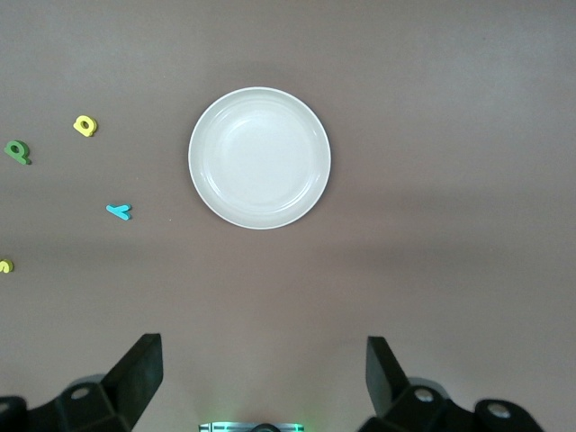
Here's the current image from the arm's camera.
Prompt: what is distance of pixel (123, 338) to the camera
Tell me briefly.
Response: About 59.0cm from the camera.

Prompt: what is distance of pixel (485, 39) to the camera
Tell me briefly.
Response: About 47.2cm from the camera.

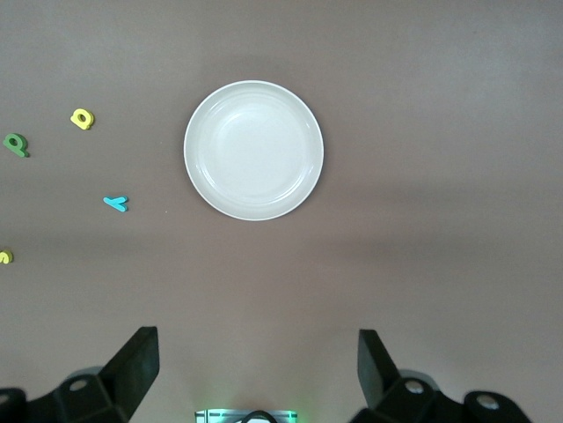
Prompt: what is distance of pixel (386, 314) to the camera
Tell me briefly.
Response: About 59.5cm from the camera.

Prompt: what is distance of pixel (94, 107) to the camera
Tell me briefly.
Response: About 48.2cm from the camera.

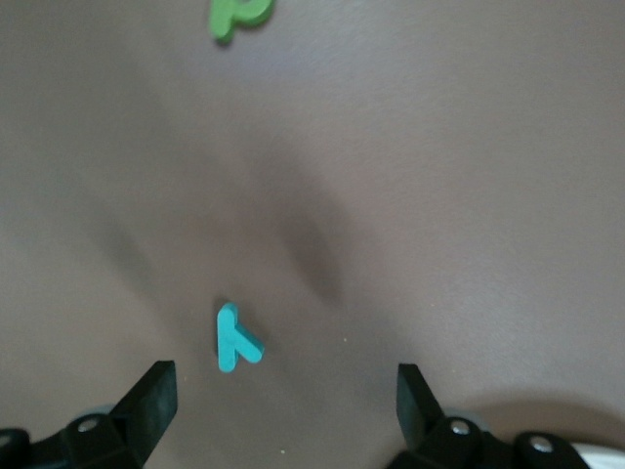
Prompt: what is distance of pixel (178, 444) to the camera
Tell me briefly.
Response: About 21.1cm from the camera.

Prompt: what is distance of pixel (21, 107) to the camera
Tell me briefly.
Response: About 17.2cm from the camera.

